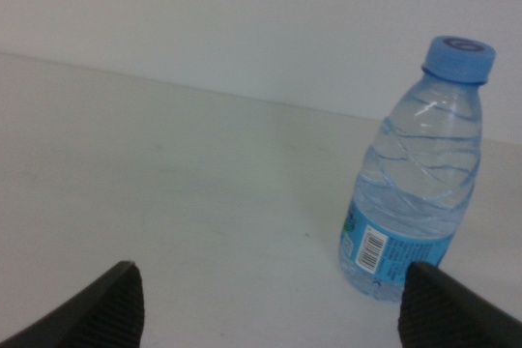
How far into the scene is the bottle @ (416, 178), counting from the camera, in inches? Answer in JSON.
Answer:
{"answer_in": 8.6}
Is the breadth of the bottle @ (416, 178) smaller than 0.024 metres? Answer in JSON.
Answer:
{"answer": false}
